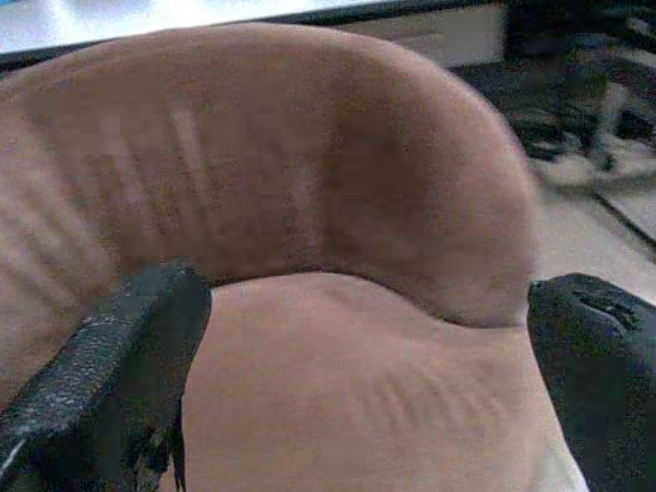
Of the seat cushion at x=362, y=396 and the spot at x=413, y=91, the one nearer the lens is the seat cushion at x=362, y=396.
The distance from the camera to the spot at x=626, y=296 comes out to 8.1 cm.
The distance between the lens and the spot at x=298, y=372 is 60.9 cm.
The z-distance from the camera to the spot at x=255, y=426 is 54.7 cm.
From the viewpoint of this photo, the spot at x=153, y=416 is 7.4 cm away.
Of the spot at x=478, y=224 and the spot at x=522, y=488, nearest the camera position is the spot at x=522, y=488.
